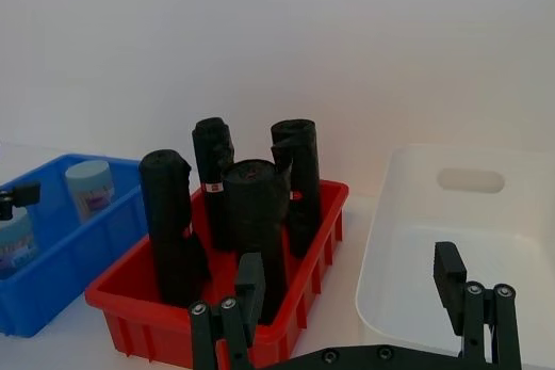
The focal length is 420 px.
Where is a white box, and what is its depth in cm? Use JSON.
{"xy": [524, 229], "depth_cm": 51.0}
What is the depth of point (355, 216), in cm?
58.1
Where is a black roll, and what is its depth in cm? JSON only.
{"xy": [181, 264], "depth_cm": 39.8}
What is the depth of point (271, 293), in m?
0.380
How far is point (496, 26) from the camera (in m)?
0.492
